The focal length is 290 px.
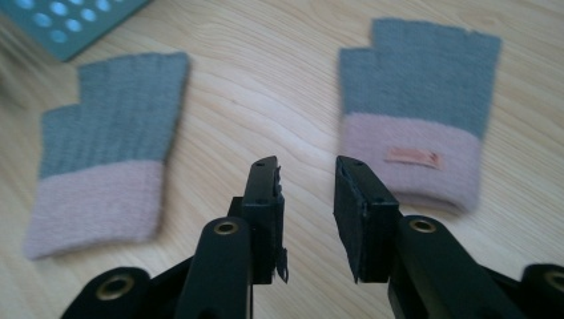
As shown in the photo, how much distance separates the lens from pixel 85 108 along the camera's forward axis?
22.3cm

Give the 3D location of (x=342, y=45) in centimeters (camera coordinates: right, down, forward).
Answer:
(5.0, -9.3, 23.5)

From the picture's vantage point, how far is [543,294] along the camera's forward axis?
55 millimetres

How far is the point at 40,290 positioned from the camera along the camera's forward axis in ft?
0.562

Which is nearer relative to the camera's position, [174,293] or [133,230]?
[174,293]

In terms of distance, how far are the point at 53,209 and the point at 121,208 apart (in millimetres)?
44

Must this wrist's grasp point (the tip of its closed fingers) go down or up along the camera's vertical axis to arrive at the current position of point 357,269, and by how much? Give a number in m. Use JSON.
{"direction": "down", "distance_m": 0.023}

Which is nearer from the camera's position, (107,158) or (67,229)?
(67,229)

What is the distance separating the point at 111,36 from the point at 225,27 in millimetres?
106

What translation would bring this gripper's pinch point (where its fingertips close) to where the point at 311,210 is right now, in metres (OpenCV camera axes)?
(0.010, 0.025, 0.067)

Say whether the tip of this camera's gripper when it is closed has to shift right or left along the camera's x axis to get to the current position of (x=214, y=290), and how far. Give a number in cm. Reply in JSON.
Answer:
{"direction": "left", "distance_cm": 2.1}

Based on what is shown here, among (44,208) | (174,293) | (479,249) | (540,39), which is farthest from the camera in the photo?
(540,39)

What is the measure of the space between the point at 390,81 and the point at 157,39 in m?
0.201

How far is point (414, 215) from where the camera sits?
73mm

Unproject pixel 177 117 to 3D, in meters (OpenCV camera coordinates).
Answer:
(-0.078, -0.031, 0.216)

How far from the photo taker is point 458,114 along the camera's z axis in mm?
192

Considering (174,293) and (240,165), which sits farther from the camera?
(240,165)

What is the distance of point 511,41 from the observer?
22.3cm

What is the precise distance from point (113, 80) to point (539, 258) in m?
0.309

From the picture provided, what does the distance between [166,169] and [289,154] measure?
0.279 feet

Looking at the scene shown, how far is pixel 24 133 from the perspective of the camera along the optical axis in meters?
0.223

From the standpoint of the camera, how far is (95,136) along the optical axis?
212mm

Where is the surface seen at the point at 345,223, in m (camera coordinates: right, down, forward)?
(0.020, 0.020, 0.089)

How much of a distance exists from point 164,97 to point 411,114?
0.178m

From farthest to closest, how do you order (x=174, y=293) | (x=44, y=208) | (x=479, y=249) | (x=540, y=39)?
(x=540, y=39) → (x=44, y=208) → (x=479, y=249) → (x=174, y=293)

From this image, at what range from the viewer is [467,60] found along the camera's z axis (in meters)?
0.214

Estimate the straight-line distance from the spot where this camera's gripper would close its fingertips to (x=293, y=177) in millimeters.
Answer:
78
